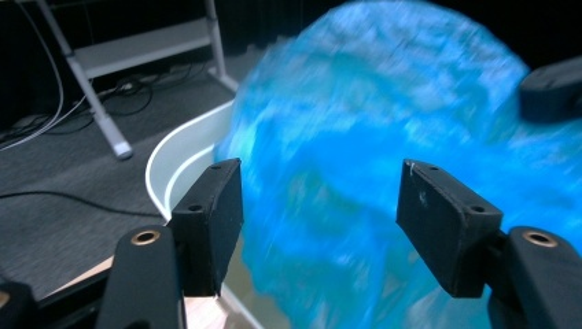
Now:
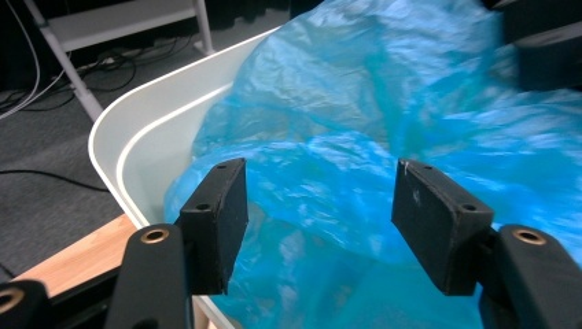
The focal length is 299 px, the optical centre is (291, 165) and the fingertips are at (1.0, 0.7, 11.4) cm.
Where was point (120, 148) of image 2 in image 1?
[167, 180]
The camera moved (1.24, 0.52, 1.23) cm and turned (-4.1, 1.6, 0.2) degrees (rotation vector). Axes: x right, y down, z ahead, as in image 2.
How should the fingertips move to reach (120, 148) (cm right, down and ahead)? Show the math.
Same point in image 1: (167, 180)
Lens distortion: small
Corrected for the turn = (167, 180) rotated by (4.1, -1.6, -0.2) degrees = (157, 159)
Shift in x = 157 − 120 = 37 px
Pixels from centre = 157 − 291 = -134 px
Depth = (focal length × move right − pixels from centre × move ahead) / shift = (299 × 1.24 − (-134) × 1.23) / 37 = (370.76 − (-164.82)) / 37 = 535.58 / 37 = 14.5 cm
Right of the camera = (x − centre x) × depth / focal length = (120 − 291) × 14.5 / 299 = -8.3 cm
Down from the camera = (y − centre y) × depth / focal length = (148 − 165) × 14.5 / 299 = -0.8 cm
Offset = (right, down, depth) − fingertips = (-8.3, -0.8, 14.5) − (1.0, 0.7, 11.4) = (-9.3, -1.5, 3.1) cm
Would closing now pinch that exact spot? no
